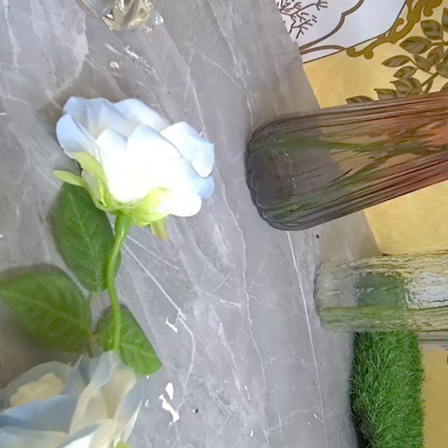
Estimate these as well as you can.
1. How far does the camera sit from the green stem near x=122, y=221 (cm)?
24.5
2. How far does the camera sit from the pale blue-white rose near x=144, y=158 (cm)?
21.7
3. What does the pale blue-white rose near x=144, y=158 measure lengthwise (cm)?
8.6
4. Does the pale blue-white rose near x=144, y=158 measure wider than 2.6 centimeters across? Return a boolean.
True
